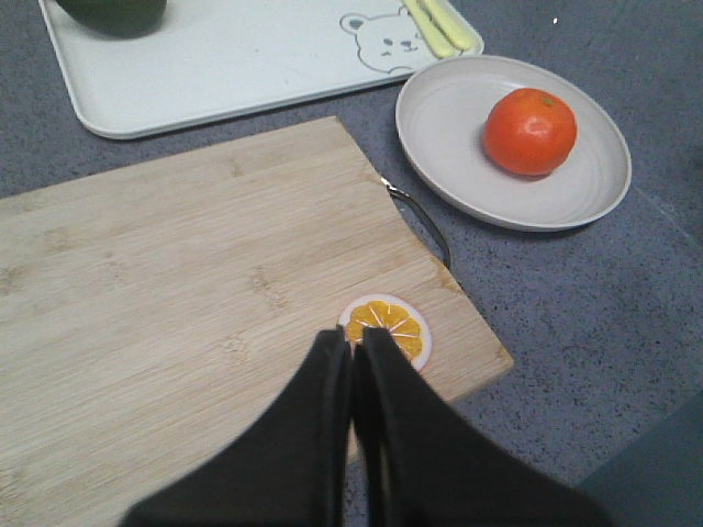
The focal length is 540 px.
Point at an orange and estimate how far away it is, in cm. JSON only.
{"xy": [531, 125], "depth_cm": 41.4}
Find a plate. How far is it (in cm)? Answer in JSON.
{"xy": [447, 99], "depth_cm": 49.0}
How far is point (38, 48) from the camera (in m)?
0.45
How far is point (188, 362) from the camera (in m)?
0.30
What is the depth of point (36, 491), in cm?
25.3
